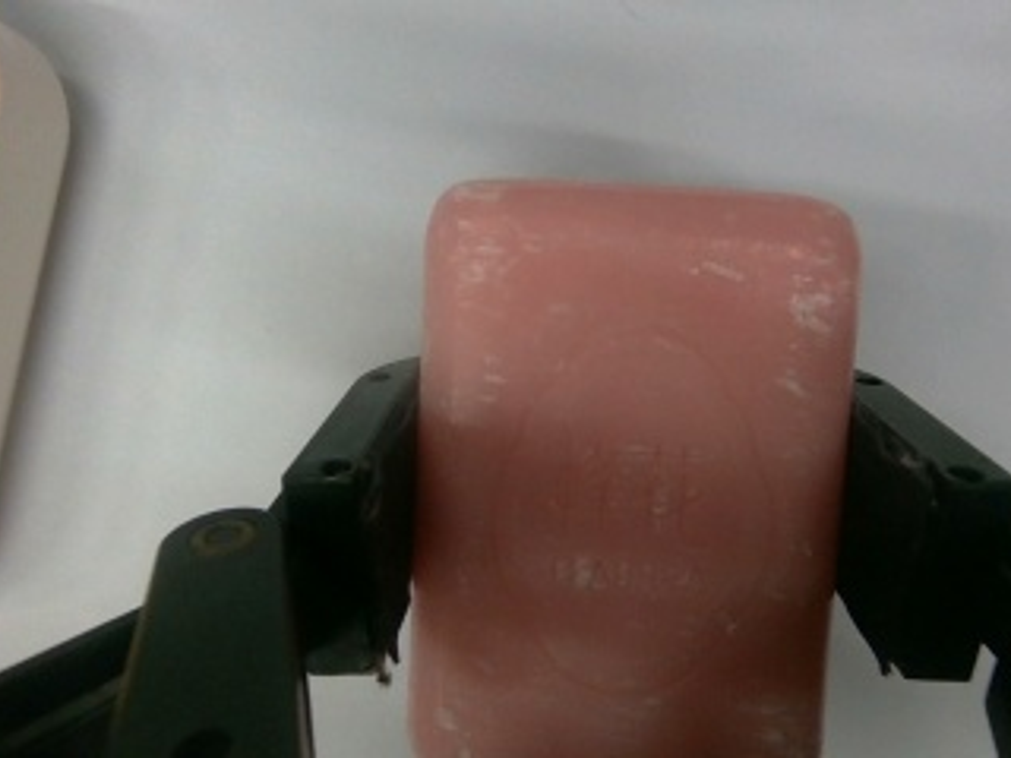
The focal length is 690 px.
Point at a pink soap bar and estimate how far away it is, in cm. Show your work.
Position in the image: (636, 358)
Endpoints: (420, 466), (837, 486)
Apparent span = sqrt((837 - 420)^2 + (486 - 466)^2) = 417 px
Actual span ≈ 4.4 cm
Depth = focal length * actual span / apparent span = 690 * 4.4 / 417 = 7.3 cm
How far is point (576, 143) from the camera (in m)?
0.148
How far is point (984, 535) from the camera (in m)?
0.064
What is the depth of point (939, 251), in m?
0.145
